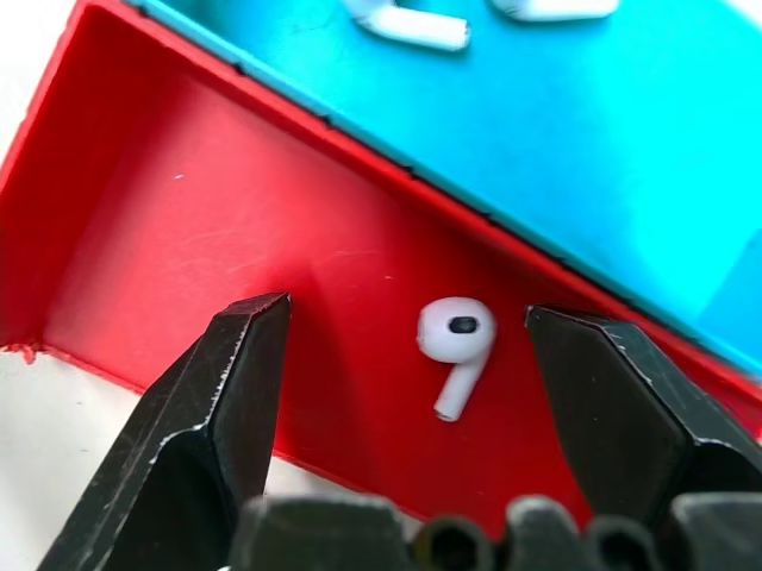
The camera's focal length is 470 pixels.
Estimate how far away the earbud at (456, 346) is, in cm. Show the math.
Real span ~ 3.0 cm
Edges: (456, 297), (456, 420)
Span in the image = 420 - 297 = 123 px
Distance from the camera = focal length * real span / span in the image = 470 * 3.0 / 123 = 11.5 cm
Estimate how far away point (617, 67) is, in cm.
12.0
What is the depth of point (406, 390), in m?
0.114
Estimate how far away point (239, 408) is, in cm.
6.6
